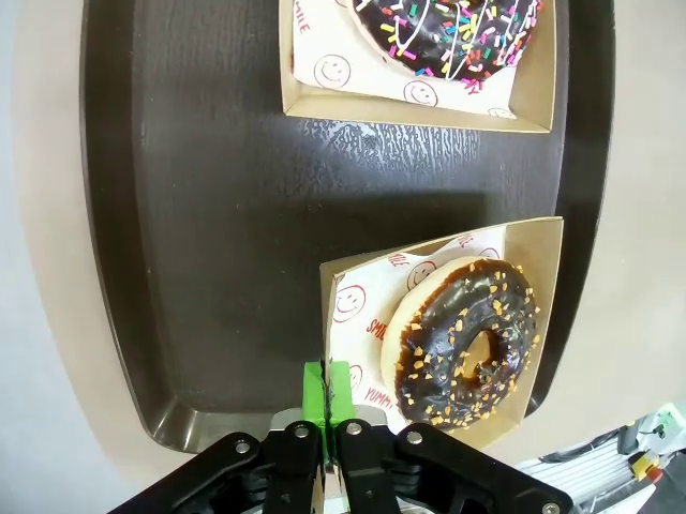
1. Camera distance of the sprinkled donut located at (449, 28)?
The sprinkled donut located at (449, 28) sits about 139 mm away.
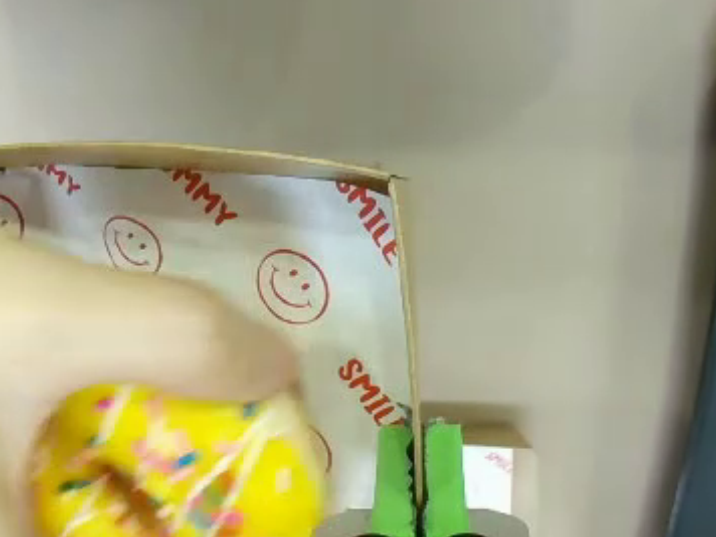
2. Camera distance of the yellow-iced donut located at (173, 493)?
The yellow-iced donut located at (173, 493) sits about 170 mm away.
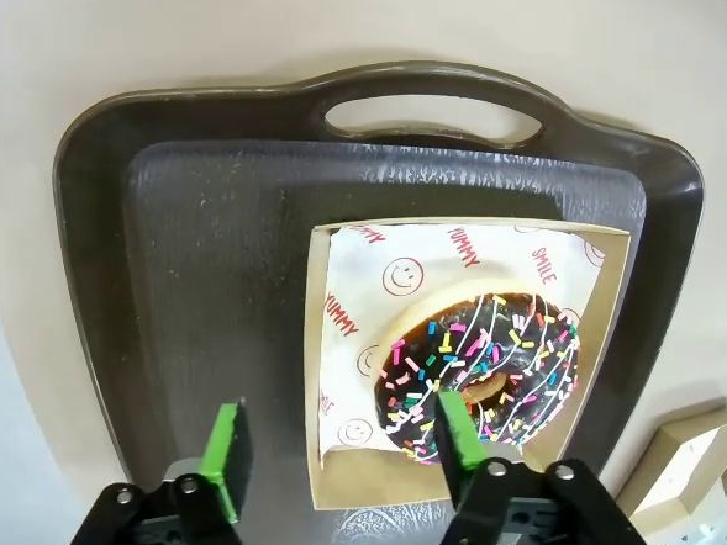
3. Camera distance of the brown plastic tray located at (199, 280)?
The brown plastic tray located at (199, 280) sits about 185 mm away.
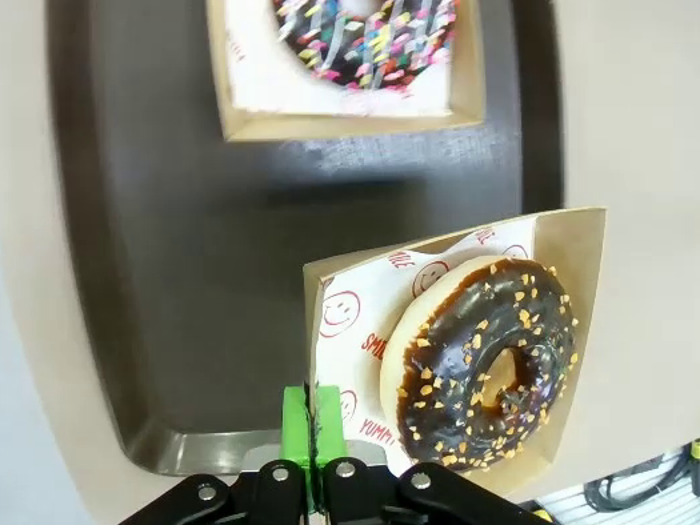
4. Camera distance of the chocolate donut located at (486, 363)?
The chocolate donut located at (486, 363) sits about 163 mm away.
